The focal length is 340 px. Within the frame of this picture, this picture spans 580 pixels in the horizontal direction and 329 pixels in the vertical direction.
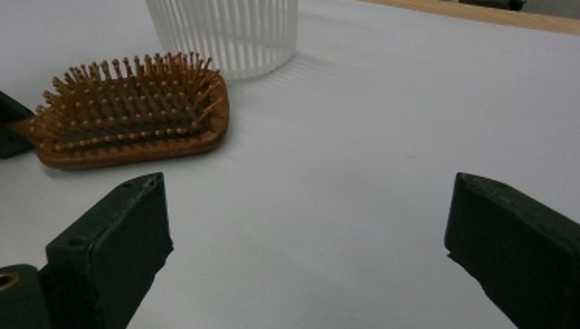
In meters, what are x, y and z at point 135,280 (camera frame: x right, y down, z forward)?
(-0.035, 0.026, 0.074)

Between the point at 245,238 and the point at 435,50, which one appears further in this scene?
the point at 435,50

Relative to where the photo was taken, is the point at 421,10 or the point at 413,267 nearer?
the point at 413,267

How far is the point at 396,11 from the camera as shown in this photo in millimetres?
371

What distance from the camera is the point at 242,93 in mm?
271

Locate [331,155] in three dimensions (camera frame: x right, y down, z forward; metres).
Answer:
(0.026, -0.005, 0.217)

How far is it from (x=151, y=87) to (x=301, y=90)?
11.3cm

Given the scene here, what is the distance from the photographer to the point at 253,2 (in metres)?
0.241

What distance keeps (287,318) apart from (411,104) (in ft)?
0.582

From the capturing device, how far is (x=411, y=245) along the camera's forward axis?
170mm

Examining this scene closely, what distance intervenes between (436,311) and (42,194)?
0.229 meters

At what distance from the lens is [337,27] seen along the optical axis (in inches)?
13.80

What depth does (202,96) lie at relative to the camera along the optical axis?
236 mm

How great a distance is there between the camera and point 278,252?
0.170 m

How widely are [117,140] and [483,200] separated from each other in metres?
0.209

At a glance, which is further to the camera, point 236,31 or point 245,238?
point 236,31

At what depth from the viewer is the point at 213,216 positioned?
187 mm

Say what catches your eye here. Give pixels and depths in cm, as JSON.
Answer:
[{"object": "basket", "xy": [224, 22], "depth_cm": 24.6}, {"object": "hairbrush", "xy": [131, 112], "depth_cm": 22.5}]
